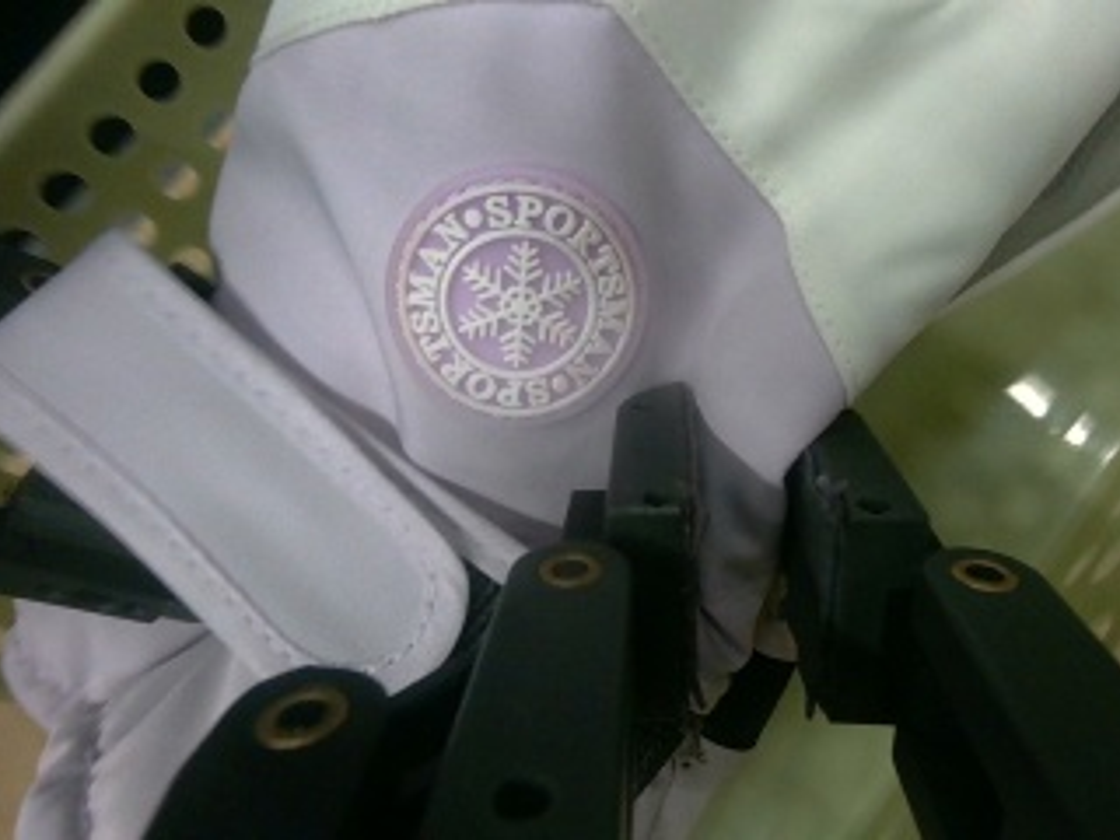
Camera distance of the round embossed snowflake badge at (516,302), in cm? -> About 9.0 centimeters.
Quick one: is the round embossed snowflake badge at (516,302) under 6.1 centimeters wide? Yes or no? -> Yes.
